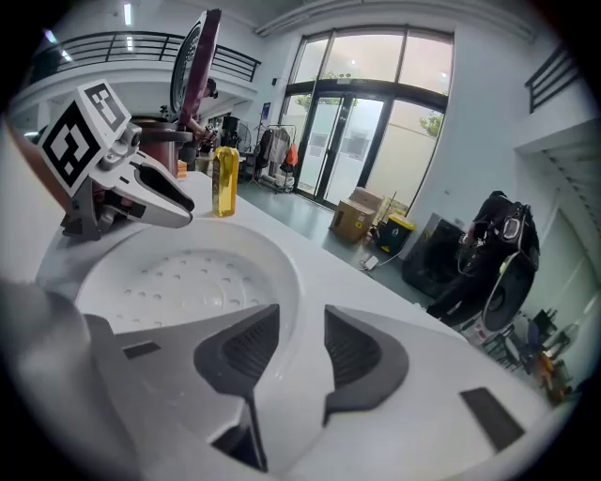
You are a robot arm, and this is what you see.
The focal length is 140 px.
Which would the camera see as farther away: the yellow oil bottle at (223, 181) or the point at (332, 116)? the point at (332, 116)
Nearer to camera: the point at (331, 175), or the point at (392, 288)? The nearer one is the point at (392, 288).
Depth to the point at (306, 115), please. Its depth is about 2.60 meters.
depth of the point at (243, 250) It's about 0.19 meters away.
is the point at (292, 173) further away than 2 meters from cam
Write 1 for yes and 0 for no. 1
